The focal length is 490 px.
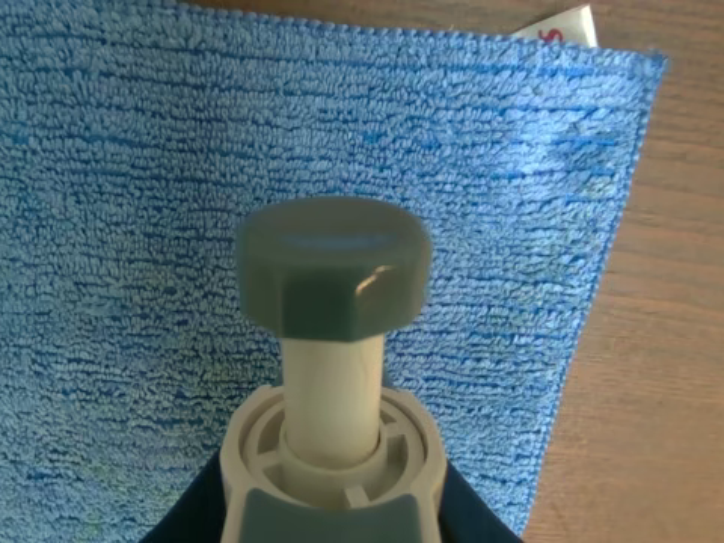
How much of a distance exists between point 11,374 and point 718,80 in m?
0.199

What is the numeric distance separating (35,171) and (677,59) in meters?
0.161

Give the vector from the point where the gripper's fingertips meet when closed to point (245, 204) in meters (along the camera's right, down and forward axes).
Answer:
(-0.020, -0.053, 0.023)

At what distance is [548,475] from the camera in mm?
158

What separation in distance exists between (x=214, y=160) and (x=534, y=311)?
93 millimetres

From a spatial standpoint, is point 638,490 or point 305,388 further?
point 638,490

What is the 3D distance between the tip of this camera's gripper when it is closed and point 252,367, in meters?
0.042

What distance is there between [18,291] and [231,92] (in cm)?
7.4

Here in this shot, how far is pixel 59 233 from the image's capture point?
0.377 ft

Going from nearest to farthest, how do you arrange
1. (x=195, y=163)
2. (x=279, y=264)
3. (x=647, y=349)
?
(x=279, y=264) < (x=195, y=163) < (x=647, y=349)

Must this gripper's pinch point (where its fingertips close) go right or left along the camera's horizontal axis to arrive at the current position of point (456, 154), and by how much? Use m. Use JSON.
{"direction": "right", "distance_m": 0.032}

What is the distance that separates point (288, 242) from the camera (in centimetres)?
6.5

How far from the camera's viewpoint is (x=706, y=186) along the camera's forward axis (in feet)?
0.458

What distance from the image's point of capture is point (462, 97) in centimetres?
11.7

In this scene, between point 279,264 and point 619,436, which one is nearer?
point 279,264

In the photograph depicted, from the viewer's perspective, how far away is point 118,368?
126 mm

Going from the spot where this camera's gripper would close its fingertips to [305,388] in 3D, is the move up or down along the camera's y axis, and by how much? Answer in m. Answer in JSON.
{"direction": "up", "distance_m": 0.019}

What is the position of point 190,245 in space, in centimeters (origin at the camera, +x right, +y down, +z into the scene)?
(-4.3, -0.7, 12.0)

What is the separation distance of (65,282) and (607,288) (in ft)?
0.479

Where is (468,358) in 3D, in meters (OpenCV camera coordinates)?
(0.029, 0.024, 0.139)

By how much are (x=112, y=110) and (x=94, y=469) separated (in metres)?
0.099

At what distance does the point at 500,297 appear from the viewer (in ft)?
0.444

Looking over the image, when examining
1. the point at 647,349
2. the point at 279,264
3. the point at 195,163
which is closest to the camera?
the point at 279,264

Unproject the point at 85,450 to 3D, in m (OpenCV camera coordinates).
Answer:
(-0.078, 0.051, 0.130)

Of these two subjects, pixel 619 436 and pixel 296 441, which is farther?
pixel 619 436

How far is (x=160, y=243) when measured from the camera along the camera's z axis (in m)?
0.119

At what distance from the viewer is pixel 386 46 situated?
11.4 cm
